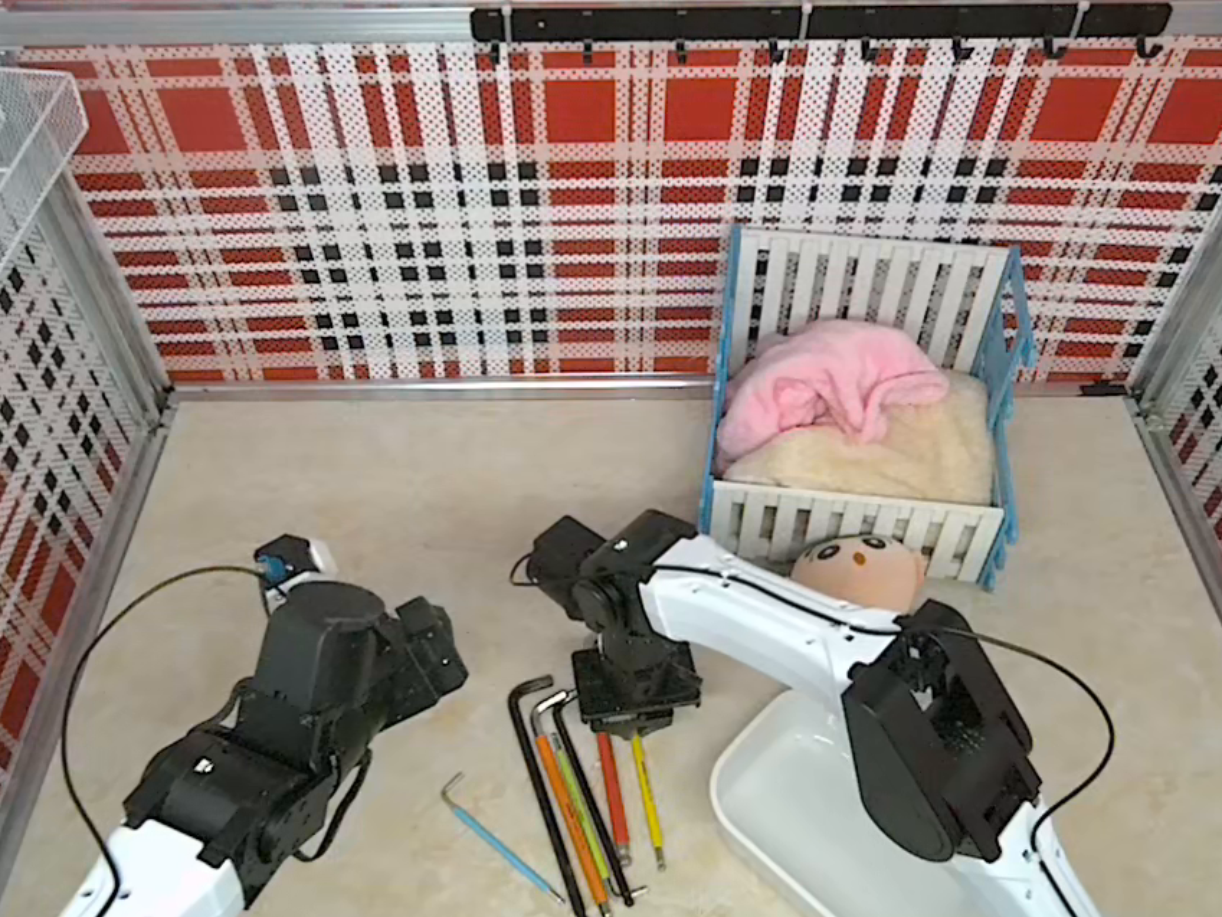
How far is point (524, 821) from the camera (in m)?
0.905
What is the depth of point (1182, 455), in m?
1.229
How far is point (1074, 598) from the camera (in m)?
1.047
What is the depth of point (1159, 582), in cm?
106.4
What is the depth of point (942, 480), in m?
1.041
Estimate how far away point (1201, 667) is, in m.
1.008
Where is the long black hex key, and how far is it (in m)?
(514, 700), 0.971 m
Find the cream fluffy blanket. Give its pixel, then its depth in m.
(939, 445), 1.063 m
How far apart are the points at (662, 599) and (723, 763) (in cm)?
23.1
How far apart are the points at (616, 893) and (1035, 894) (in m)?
0.356
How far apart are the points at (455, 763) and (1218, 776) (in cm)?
67.9
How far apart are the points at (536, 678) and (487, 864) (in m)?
0.177
